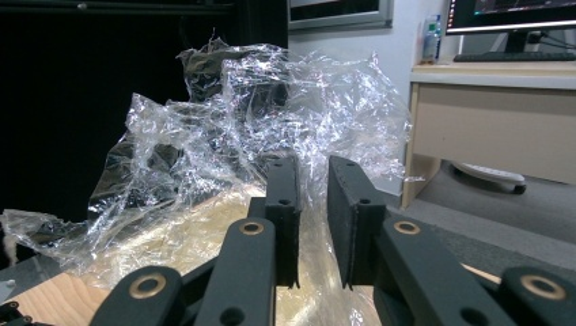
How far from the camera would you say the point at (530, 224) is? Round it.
Somewhere near 54 in.
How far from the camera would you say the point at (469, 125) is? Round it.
Somewhere near 49 in.
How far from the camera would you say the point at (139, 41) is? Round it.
Somewhere near 40 in.
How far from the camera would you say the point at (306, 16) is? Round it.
Somewhere near 63 in.
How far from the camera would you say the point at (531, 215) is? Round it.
Somewhere near 57 in.
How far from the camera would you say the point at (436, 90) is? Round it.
Somewhere near 50 in.
